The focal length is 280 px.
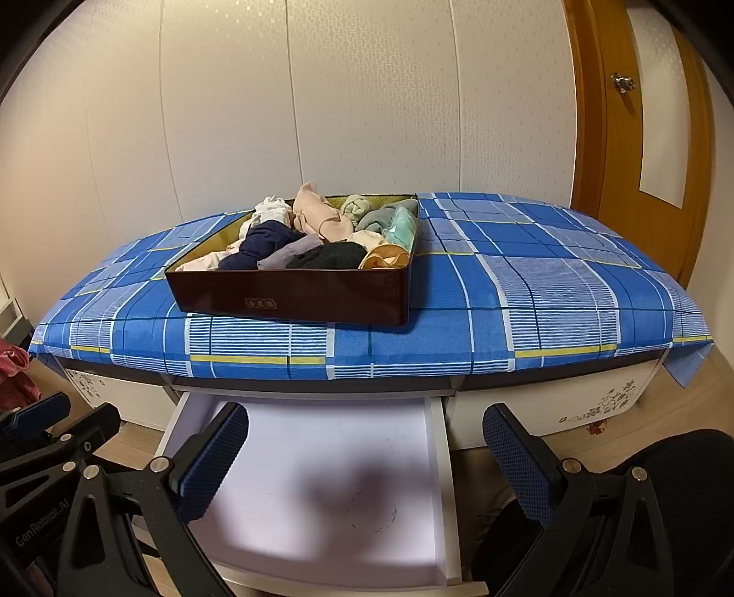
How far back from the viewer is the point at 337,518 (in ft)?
1.006

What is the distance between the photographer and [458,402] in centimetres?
36.4

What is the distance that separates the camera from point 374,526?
295 mm

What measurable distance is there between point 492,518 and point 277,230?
1.805 feet

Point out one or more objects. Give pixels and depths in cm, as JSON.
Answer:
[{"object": "dark brown box", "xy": [294, 294], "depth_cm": 24.5}]

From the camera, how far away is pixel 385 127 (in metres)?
0.561

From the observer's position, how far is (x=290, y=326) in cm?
27.4

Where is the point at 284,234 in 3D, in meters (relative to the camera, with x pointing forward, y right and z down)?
(0.335, -0.101, -0.105)

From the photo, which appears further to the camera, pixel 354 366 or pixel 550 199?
pixel 550 199

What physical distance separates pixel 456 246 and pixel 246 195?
1.880 feet

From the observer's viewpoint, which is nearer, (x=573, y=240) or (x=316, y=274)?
(x=316, y=274)

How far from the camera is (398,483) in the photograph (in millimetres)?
344

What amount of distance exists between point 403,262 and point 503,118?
2.026 feet

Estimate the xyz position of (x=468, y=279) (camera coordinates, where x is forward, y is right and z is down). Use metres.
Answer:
(0.301, 0.118, -0.043)

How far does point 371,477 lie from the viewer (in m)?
0.356

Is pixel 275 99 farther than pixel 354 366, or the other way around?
pixel 275 99

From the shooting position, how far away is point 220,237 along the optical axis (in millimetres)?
369

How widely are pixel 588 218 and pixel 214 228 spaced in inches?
36.86
